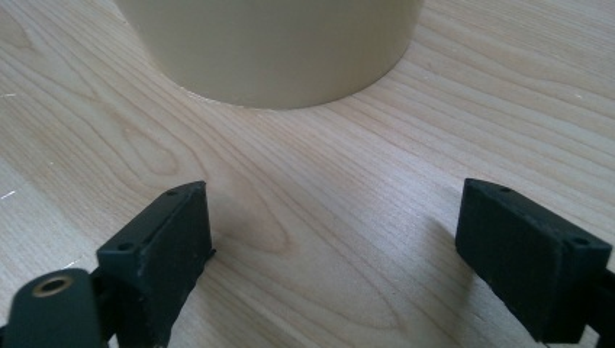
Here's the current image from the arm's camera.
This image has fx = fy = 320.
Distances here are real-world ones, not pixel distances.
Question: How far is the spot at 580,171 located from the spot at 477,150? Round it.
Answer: That's roughly 4 centimetres.

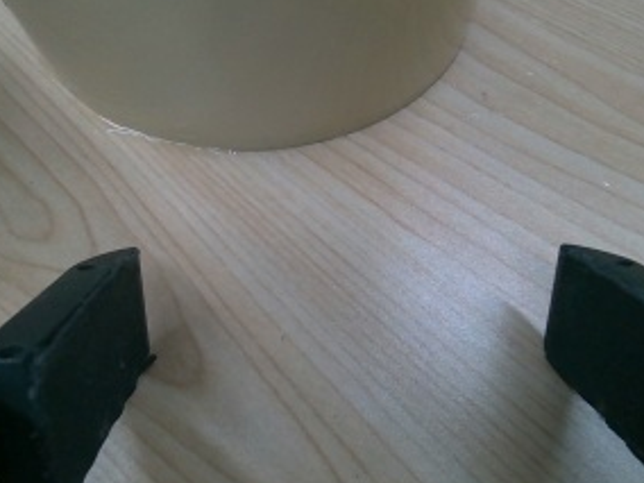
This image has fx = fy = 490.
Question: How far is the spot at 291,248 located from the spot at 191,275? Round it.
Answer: That's roughly 2 centimetres.

